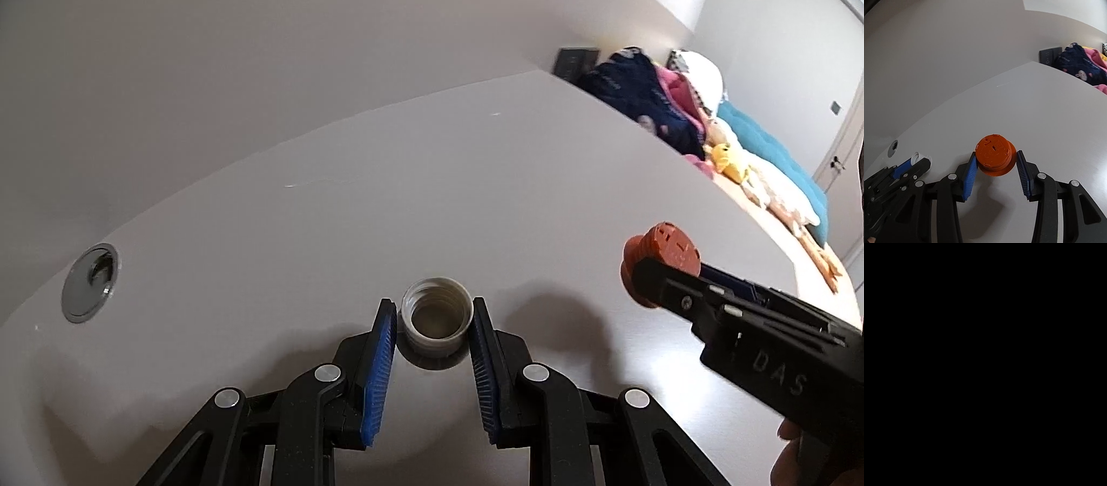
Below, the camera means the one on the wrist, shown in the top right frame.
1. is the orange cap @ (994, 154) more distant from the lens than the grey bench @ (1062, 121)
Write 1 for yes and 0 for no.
0
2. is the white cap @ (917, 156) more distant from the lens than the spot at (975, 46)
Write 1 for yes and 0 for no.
0
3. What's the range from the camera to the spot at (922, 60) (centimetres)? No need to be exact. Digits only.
23
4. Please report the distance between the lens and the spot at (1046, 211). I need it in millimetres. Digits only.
38
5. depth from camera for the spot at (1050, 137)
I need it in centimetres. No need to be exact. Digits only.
16
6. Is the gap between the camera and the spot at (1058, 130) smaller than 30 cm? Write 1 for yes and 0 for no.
1
